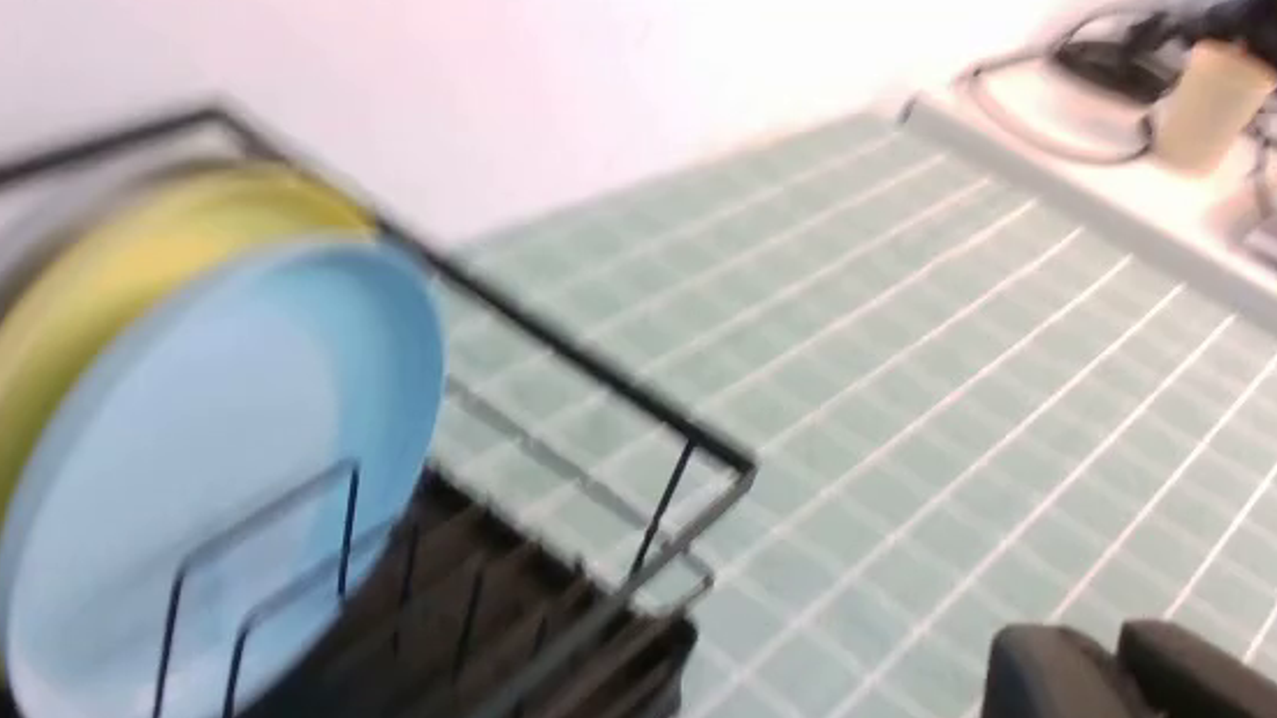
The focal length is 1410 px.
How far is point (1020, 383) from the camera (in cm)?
90.2
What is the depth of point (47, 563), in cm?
42.3
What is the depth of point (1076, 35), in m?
1.506
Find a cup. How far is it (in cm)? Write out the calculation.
Location: (1210, 103)
Endpoints: (1176, 88), (1243, 133)
Apparent span = √((1243 − 1176)² + (133 − 88)²) = 81 px
Real span ≈ 7.1 cm
Depth = focal length × real span ÷ apparent span = 1410 × 7.1 ÷ 81 = 123.6 cm
